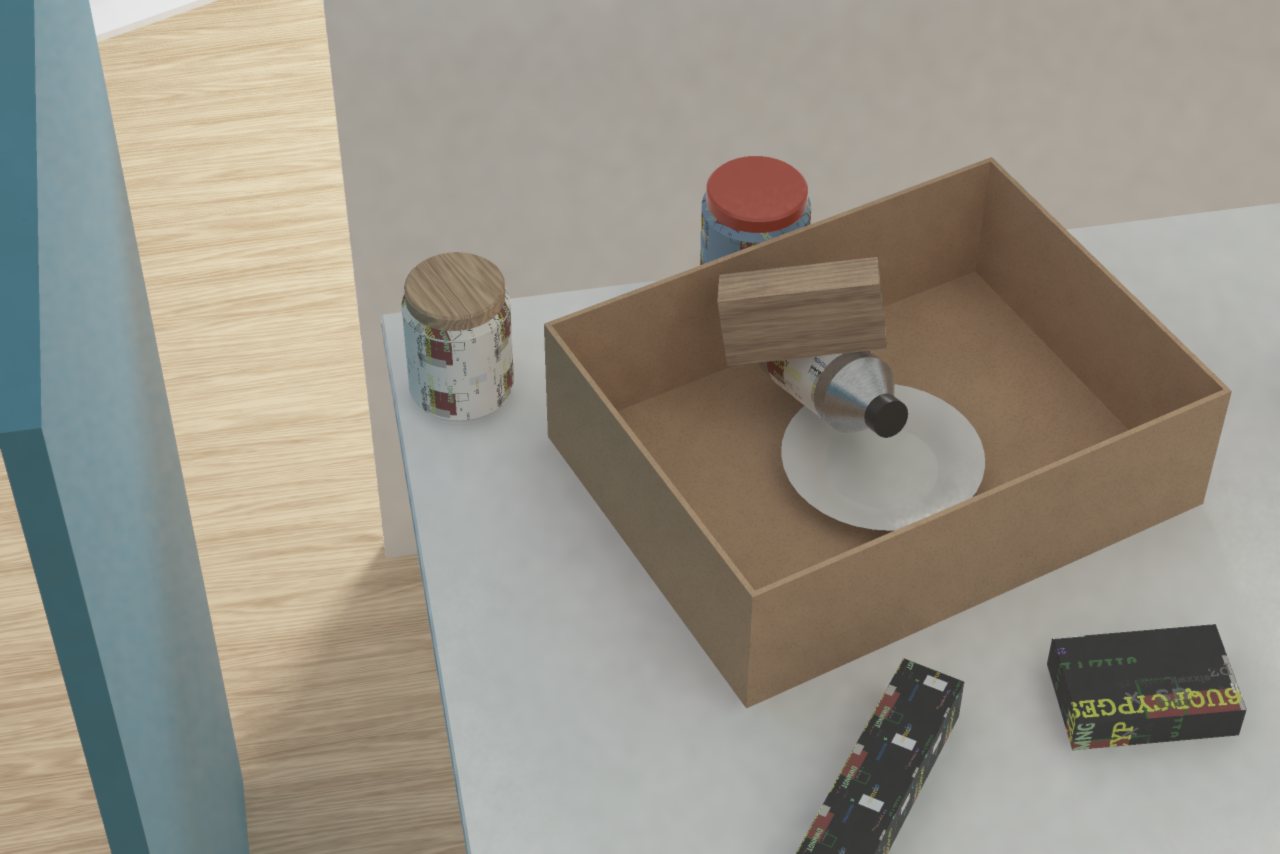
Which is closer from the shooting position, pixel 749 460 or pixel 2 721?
pixel 749 460

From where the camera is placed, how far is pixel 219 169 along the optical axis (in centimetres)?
301.6

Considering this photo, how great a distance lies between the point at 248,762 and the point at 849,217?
91.2cm

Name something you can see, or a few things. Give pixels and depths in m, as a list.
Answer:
- bottle [844,390]: 1.758 m
- jar [458,336]: 1.786 m

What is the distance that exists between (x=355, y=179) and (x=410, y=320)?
426 millimetres

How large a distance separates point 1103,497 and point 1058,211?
28.43 inches

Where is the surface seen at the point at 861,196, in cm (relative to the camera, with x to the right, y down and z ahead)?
(21.5, -22.4, 231.9)

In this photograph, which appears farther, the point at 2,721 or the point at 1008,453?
the point at 2,721

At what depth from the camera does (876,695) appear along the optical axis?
1.669 meters

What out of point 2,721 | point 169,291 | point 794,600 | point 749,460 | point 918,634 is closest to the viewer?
point 794,600

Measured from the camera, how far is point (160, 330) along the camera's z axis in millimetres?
2810

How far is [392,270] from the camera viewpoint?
7.463ft

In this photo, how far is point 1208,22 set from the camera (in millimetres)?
2244

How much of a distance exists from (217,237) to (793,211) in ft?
4.161

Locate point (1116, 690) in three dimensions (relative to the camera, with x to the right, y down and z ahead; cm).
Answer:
(32.6, 18.0, 163.4)

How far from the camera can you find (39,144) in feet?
3.999

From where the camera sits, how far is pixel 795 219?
1837 mm

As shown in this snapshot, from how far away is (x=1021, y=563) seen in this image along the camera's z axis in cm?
171.9
